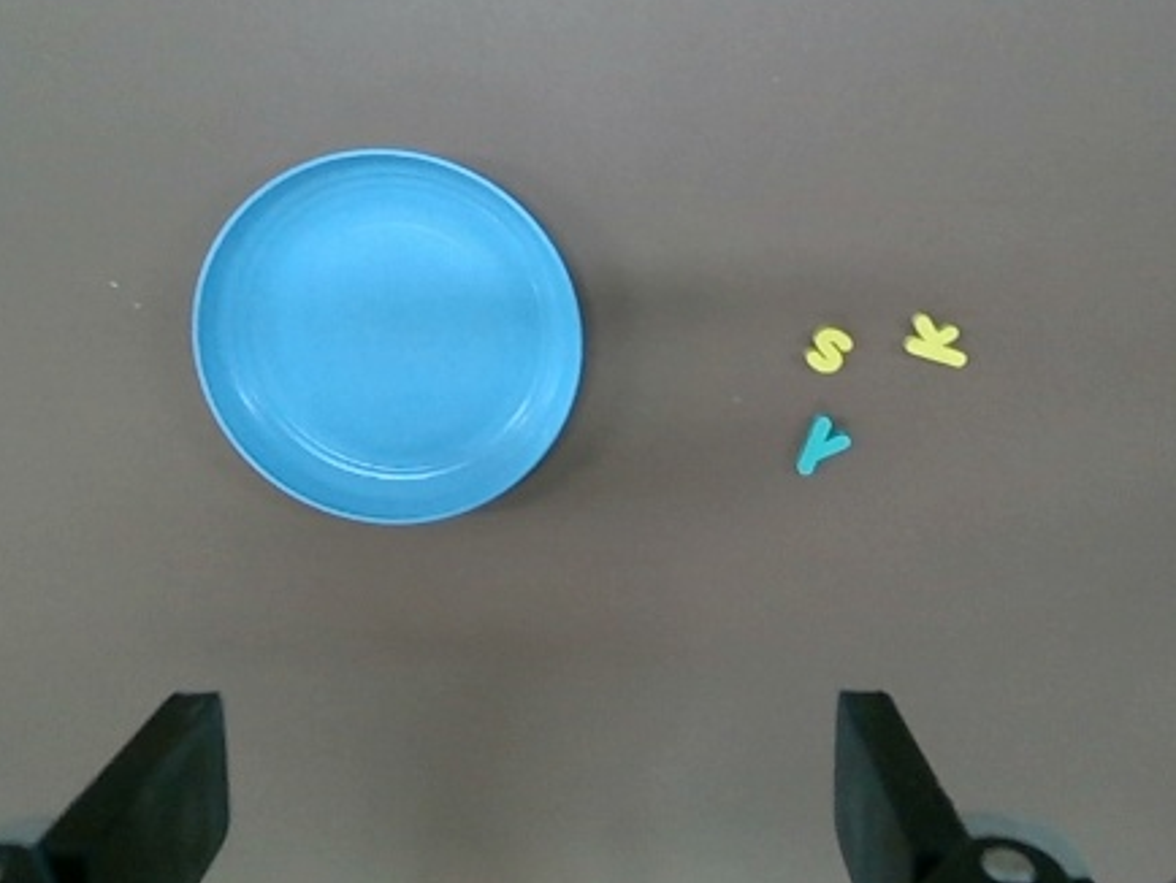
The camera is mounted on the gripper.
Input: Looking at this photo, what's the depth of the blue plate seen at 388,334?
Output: 21.9 in, roughly.
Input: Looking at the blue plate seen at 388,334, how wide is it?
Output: Looks like 7.8 in.
